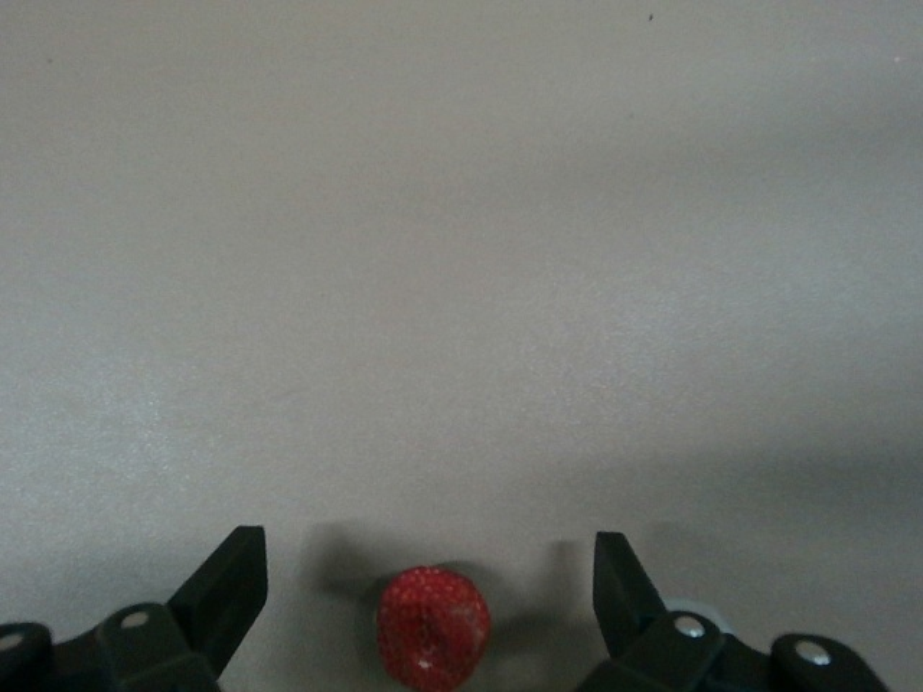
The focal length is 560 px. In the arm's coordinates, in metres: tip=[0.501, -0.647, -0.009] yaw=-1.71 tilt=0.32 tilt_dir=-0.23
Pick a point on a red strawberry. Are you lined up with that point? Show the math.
Red strawberry: at (434, 619)
Spot straight below the gripper: (430, 563)
Error right in the picture ~ 0.002 m
Error up in the picture ~ -0.011 m
Picture right, in the arm's axes = (cos(yaw), sin(yaw)) = (cos(-1.71), sin(-1.71)) = (-0.139, -0.990)
Picture up, in the arm's axes = (-sin(yaw), cos(yaw)) = (0.990, -0.139)
Move = error right * picture right + error up * picture up = 0.002 * (-0.139, -0.990) + (-0.011) * (0.990, -0.139) = (-0.011, 0.000) m
New position = tip + move = (0.501, -0.647) + (-0.011, 0.000) = (0.490, -0.647) m
Length of the move = sqrt((-0.011)**2 + 0.000**2) = 0.011 m
Lined up (within 0.02 m)? 0.011 < 0.02, so yes
